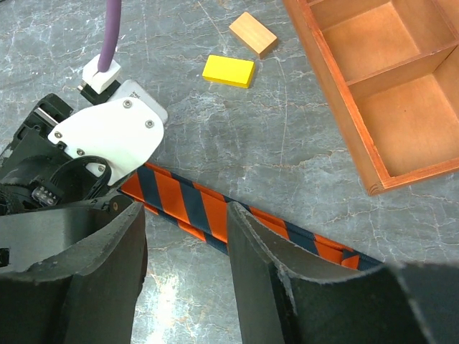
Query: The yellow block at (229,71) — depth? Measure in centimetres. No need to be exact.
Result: 32
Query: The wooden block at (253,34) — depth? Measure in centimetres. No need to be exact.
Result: 32
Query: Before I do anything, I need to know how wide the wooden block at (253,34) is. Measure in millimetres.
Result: 26
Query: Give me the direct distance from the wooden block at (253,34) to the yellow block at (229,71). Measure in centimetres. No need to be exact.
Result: 5
